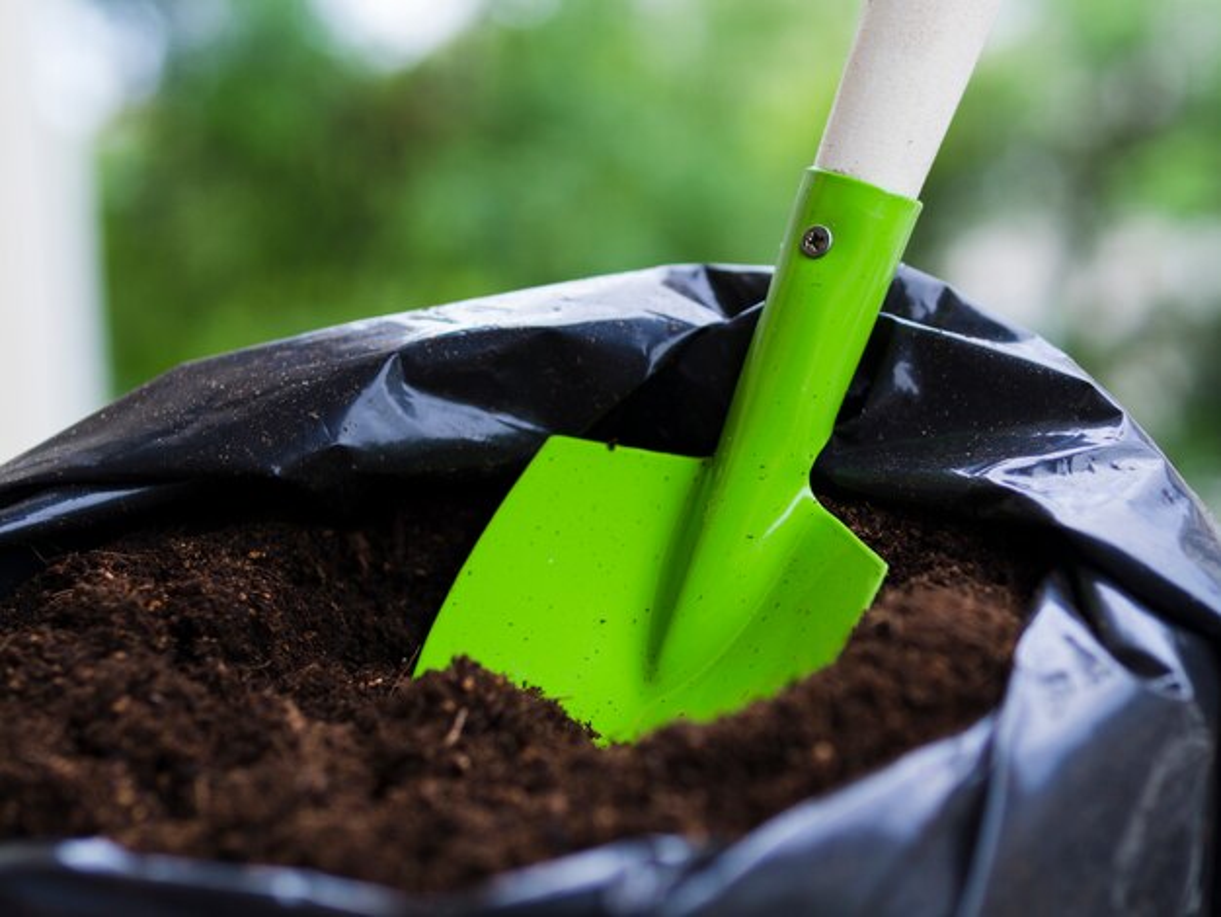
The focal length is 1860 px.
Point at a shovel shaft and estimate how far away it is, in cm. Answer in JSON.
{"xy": [781, 418], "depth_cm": 44.4}
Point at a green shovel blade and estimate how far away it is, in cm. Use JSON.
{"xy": [697, 529], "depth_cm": 45.4}
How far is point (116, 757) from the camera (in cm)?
36.3
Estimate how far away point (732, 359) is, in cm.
47.1
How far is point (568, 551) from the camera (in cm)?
45.9
